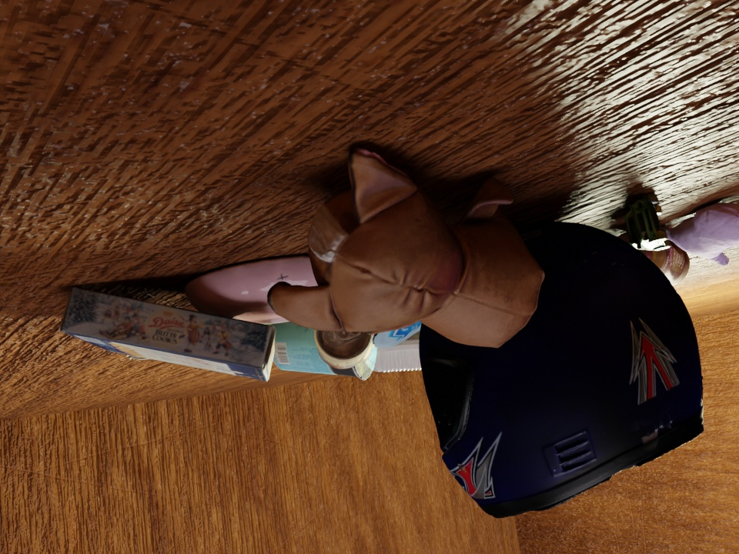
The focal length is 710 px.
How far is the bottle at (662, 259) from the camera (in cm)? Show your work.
Edge pixels: (621, 234), (677, 284)
Real size ≈ 8.6 cm
Size in the image = √((677 − 621)² + (284 − 234)²) = 75 px
Depth = focal length × real size / size in the image = 710 × 8.6 / 75 = 81.4 cm
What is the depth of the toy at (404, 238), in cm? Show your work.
Edge pixels: (314, 215), (526, 324)
Real size ≈ 16.4 cm
Size in the image = √((526 − 314)² + (324 − 215)²) = 238 px
Depth = focal length × real size / size in the image = 710 × 16.4 / 238 = 48.9 cm
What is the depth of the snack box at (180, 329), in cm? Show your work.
Edge pixels: (64, 314), (273, 356)
Real size ≈ 21.5 cm
Size in the image = √((273 − 64)² + (356 − 314)²) = 213 px
Depth = focal length × real size / size in the image = 710 × 21.5 / 213 = 71.7 cm
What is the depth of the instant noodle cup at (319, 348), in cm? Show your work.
Edge pixels: (274, 345), (376, 357)
Real size ≈ 13.6 cm
Size in the image = √((376 − 274)² + (357 − 345)²) = 103 px
Depth = focal length × real size / size in the image = 710 × 13.6 / 103 = 93.7 cm
